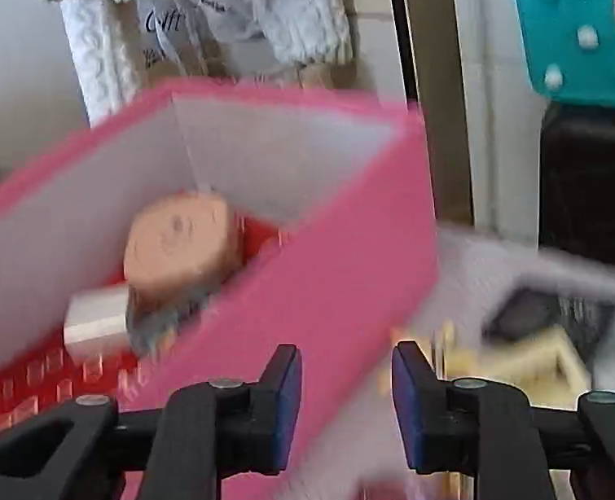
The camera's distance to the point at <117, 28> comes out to 98.7 cm.
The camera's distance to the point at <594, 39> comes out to 70.4 cm.
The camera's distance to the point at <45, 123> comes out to 152.5 cm.
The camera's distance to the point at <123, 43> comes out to 100.4 cm.
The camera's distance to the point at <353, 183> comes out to 26.3 cm.
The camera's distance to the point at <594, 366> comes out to 27.9 cm.
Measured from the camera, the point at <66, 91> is 154.1 cm away.
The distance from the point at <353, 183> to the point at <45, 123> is 149.3 cm.
